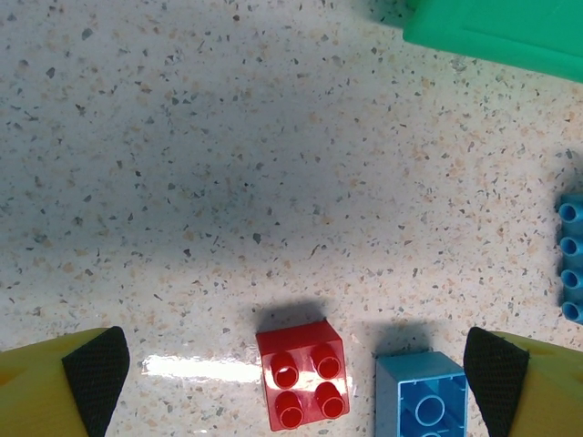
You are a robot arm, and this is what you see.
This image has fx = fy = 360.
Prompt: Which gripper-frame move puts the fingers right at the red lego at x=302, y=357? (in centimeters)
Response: Move 0.3 centimeters right, 3.5 centimeters down and 2.8 centimeters forward.

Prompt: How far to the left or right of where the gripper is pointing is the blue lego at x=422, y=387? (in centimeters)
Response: I'd say 5.3 centimeters right.

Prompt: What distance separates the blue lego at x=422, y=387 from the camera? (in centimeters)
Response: Close to 14.7 centimeters.

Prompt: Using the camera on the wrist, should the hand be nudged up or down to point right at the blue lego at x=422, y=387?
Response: Down, in the image.

